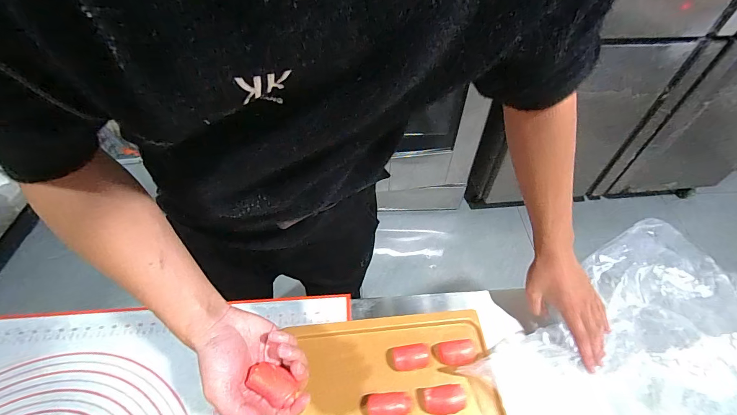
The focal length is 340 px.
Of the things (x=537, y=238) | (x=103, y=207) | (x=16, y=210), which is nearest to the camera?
(x=103, y=207)

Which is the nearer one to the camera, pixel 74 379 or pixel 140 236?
pixel 140 236

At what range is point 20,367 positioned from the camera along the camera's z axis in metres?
0.50

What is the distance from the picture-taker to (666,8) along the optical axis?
110.3 centimetres

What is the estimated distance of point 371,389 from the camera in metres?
0.49

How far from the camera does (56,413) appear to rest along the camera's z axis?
1.540ft

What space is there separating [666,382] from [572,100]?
0.42 m

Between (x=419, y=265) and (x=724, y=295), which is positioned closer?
(x=724, y=295)

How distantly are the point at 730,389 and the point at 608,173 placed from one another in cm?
123.9

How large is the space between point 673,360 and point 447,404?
1.127 ft

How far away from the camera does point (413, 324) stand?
21.47 inches

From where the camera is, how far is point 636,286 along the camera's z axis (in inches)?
21.98

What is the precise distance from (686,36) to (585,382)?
3.940ft

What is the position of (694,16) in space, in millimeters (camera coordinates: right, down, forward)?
(1017, -593, 1030)

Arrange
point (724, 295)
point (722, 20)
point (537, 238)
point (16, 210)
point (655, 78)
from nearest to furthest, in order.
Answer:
point (537, 238)
point (724, 295)
point (722, 20)
point (655, 78)
point (16, 210)

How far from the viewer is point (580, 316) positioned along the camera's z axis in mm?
464

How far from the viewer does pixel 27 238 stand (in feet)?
5.04

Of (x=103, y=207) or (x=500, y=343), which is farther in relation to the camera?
(x=500, y=343)

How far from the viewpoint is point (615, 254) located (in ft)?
1.92

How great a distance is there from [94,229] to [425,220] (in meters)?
1.46

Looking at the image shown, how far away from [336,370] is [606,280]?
1.560 feet

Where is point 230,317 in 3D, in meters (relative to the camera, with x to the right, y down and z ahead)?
(-0.154, 0.123, 0.380)

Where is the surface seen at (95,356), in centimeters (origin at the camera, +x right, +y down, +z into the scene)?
(-41.1, 22.5, 51.5)
